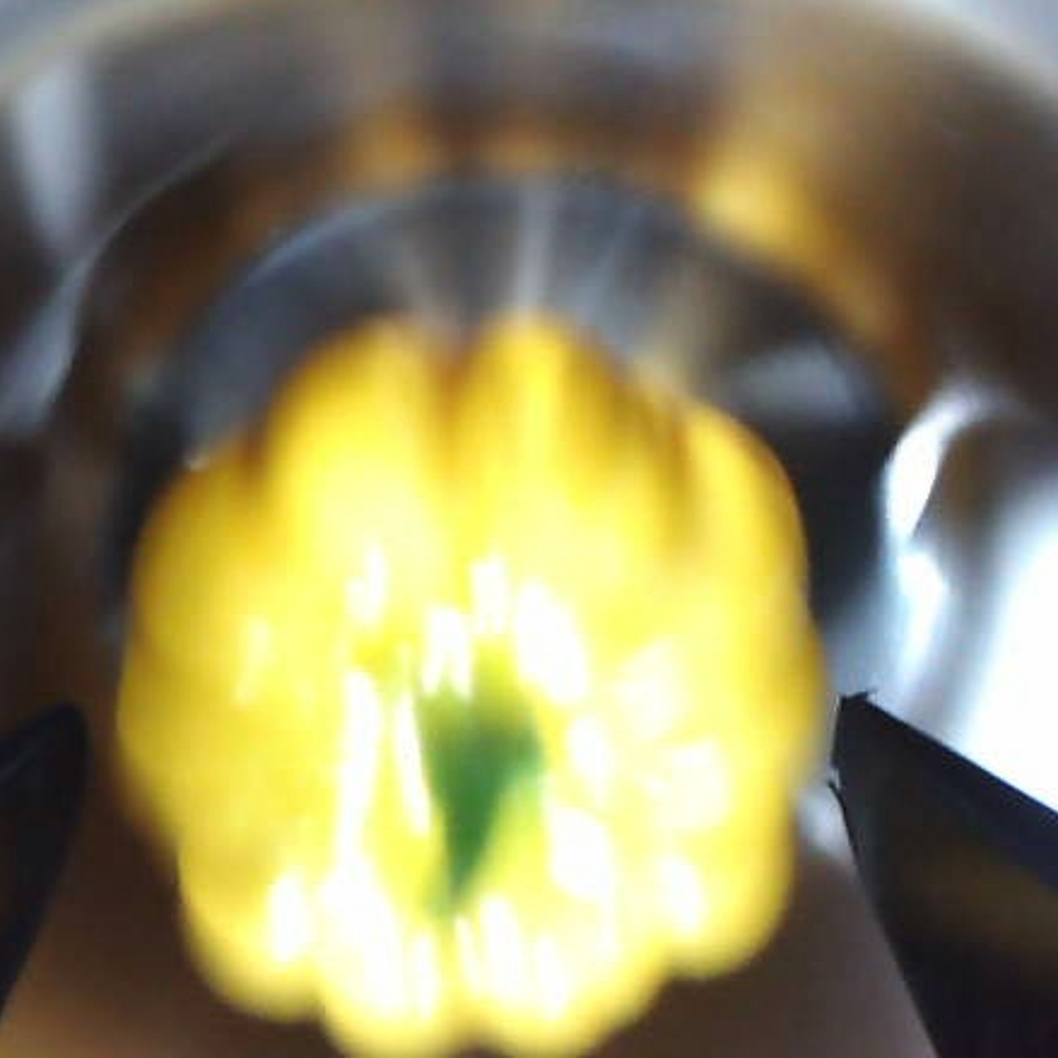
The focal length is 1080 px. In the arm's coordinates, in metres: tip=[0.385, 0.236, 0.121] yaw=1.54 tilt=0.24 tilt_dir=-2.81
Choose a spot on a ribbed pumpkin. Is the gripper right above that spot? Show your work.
Ribbed pumpkin: pixel (466, 796)
Going straight down, the gripper lands at: (469, 737)
Error right in the image ≈ 0.001 m
Error up in the image ≈ 0.003 m
Image right, in the arm's axes = (cos(yaw), sin(yaw)) = (cos(1.54), sin(1.54)) = (0.031, 1.000)
Image up, in the arm's axes = (-sin(yaw), cos(yaw)) = (-1.000, 0.031)
Move = error right × image right + error up × image up = 0.001 × (0.031, 1.000) + 0.003 × (-1.000, 0.031) = (-0.003, 0.001) m
Target = tip + move = (0.385, 0.236) + (-0.003, 0.001) = (0.382, 0.237) m
Distance to move = √((-0.003)² + 0.001²) = 0.003 m
Lined up (within 0.02 m)? 0.003 < 0.02, so yes
